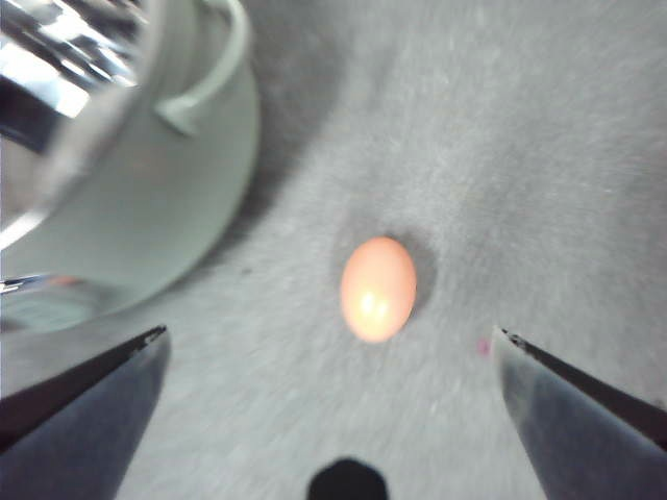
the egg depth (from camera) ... 257 mm
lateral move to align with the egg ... 21 mm right
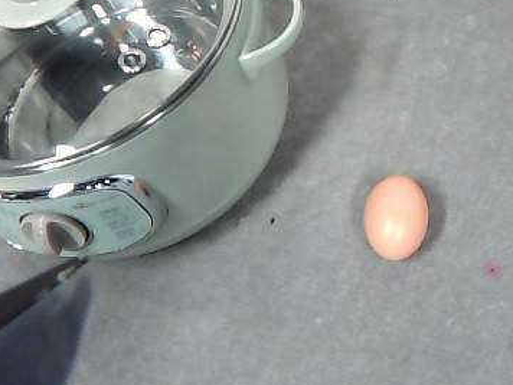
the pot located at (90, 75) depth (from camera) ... 526 mm
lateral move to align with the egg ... 44 mm right
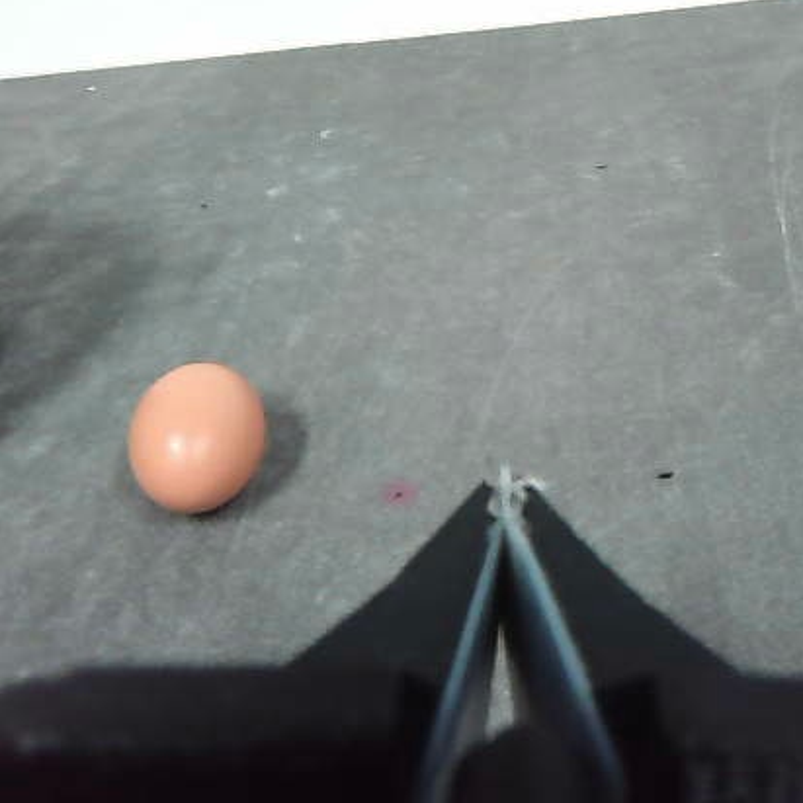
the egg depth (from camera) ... 283 mm
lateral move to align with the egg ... 101 mm left
